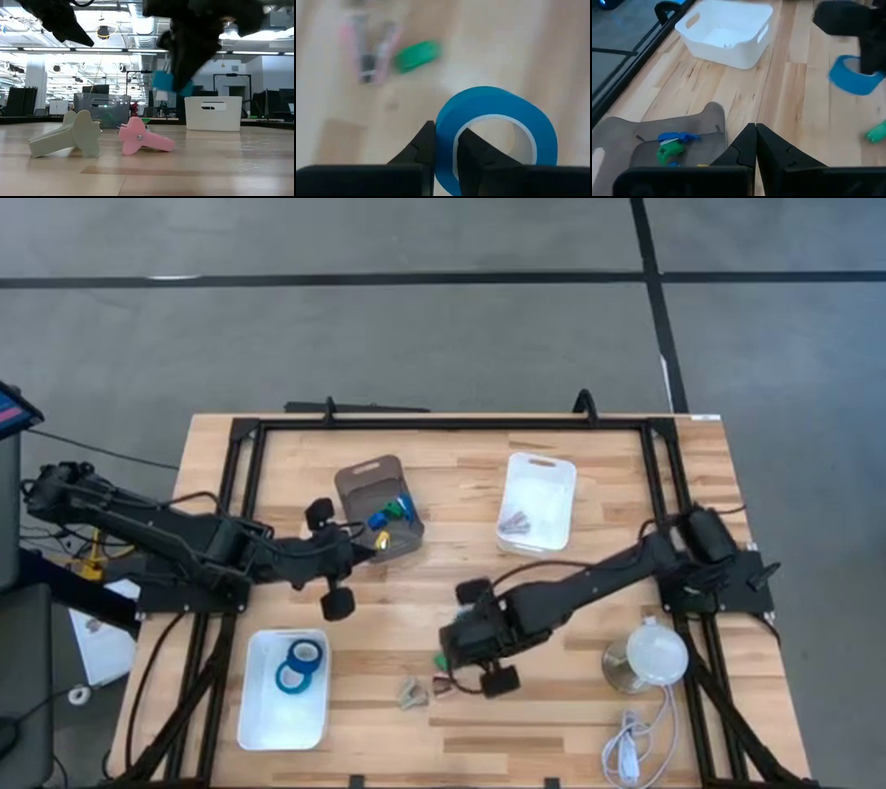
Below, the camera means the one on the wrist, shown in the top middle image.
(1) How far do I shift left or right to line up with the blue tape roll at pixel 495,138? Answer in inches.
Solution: 2.4 right
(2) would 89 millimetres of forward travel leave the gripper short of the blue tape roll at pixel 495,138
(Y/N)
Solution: N
